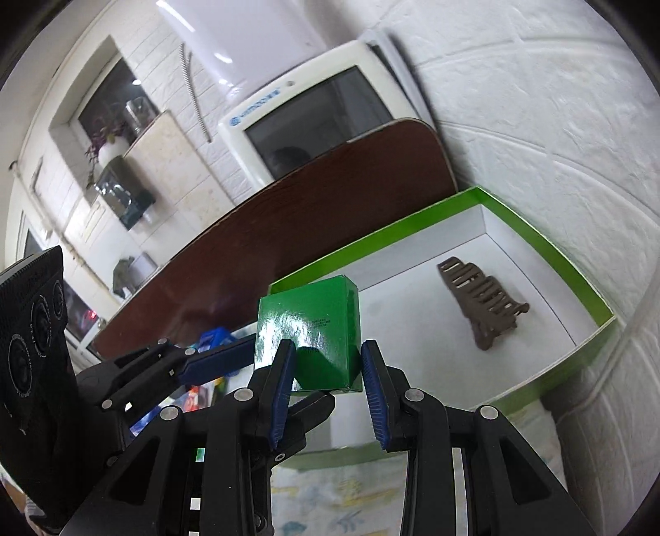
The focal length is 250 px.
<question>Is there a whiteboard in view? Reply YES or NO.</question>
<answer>NO</answer>
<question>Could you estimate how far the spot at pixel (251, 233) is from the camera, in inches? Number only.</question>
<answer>11.0</answer>
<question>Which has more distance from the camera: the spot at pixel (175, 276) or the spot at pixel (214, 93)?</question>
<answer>spot at pixel (214, 93)</answer>
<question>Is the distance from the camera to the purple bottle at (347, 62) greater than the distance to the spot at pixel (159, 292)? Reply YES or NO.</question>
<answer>purple bottle not visible</answer>
